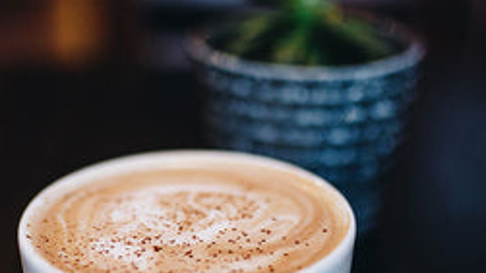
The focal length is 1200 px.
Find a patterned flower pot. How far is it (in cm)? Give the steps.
Pixel: (314, 113)
Endpoints: (200, 90), (401, 130)
Size in the image = sqrt((401 - 200)^2 + (130 - 90)^2) = 205 px
Real size ≈ 9.0 cm
Depth = focal length * real size / size in the image = 1200 * 9.0 / 205 = 52.7 cm
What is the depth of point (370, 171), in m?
0.535
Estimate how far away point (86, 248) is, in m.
0.412
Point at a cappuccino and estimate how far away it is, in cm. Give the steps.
Pixel: (188, 227)
Endpoints: (26, 231), (347, 219)
Size in the image = sqrt((347 - 26)^2 + (231 - 219)^2) = 321 px
Real size ≈ 11.5 cm
Depth = focal length * real size / size in the image = 1200 * 11.5 / 321 = 43.0 cm
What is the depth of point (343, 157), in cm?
52.8
